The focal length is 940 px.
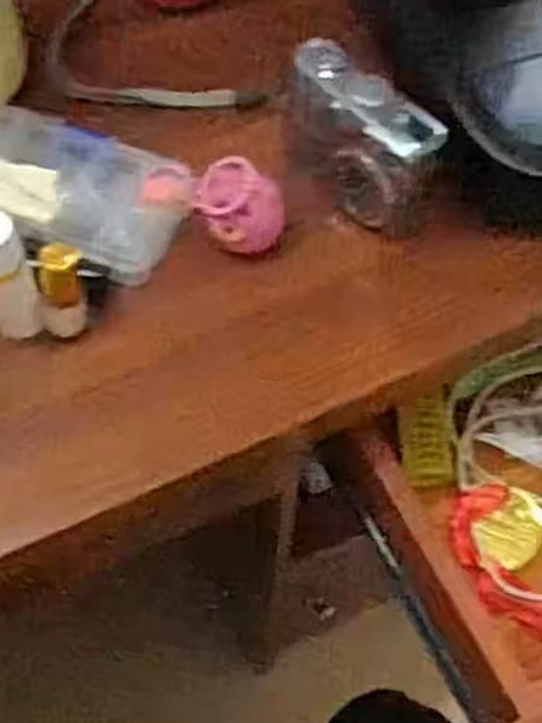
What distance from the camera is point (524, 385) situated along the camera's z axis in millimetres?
581

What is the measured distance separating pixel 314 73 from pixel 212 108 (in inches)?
3.29

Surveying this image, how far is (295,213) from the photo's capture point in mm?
495

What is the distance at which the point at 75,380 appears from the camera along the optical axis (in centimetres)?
46.1

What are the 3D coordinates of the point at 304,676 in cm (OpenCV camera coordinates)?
(4.0, 37.0, 107.5)

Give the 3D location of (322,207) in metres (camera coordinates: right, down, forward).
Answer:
(0.026, -0.078, 0.493)

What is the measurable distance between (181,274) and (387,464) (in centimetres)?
14.4

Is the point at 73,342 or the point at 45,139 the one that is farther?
the point at 45,139

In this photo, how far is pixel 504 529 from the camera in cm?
54.4

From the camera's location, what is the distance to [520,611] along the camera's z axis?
52.0cm

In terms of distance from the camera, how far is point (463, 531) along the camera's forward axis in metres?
0.536

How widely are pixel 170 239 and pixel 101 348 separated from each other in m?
0.066

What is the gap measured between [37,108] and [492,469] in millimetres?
331

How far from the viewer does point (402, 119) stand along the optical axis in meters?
0.444

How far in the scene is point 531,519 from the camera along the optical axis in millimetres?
543

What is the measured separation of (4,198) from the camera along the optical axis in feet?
1.559

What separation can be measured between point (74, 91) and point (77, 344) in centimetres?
15.4

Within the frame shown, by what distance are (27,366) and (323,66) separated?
0.201 metres

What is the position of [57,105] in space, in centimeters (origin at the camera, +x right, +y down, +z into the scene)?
(-11.7, -13.9, 52.5)
